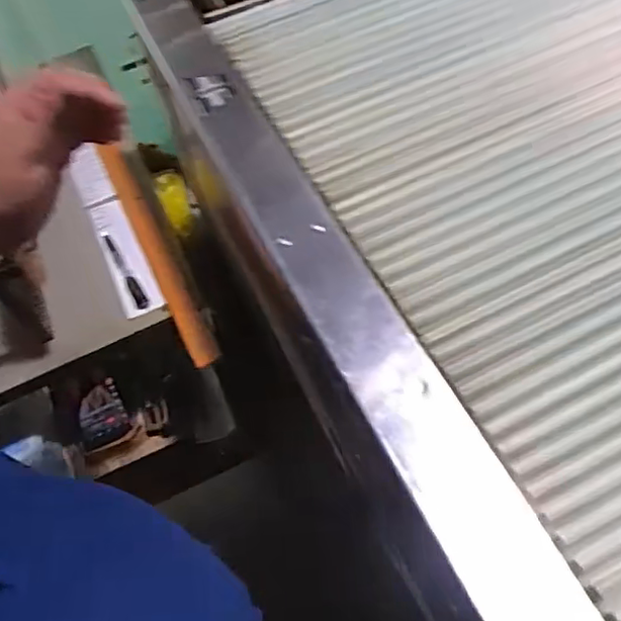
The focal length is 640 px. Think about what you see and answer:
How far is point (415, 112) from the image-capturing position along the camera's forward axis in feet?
1.926

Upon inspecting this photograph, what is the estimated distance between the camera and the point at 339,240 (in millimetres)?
514

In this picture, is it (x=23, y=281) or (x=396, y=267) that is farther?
(x=23, y=281)

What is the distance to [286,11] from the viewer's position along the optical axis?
71.8 centimetres

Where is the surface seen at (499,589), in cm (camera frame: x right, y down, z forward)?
(10.9, 16.0, 36.7)

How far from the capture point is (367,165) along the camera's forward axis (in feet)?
1.836

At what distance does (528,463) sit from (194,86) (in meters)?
0.464

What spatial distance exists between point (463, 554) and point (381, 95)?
416 mm

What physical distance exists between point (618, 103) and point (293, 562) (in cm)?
112.3

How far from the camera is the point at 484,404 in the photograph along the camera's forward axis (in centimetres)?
43.2

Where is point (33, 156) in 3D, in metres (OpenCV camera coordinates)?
(-0.177, -0.099, 0.408)

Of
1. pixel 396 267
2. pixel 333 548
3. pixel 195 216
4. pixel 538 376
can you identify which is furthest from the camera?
pixel 333 548

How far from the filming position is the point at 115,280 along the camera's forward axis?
84.3cm

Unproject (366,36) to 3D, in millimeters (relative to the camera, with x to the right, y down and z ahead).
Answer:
(58, -283, 659)

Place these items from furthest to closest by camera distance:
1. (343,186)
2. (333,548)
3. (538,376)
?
1. (333,548)
2. (343,186)
3. (538,376)

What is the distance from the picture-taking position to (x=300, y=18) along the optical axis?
700 mm

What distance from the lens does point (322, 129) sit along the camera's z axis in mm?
590

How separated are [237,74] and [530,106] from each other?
28.6 centimetres

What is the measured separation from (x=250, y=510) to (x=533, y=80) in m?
1.059

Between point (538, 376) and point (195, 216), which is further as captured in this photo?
point (195, 216)

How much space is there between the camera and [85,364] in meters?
1.021

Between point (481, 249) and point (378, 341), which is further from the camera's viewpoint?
point (481, 249)

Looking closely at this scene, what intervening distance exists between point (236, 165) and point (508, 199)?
0.786 ft
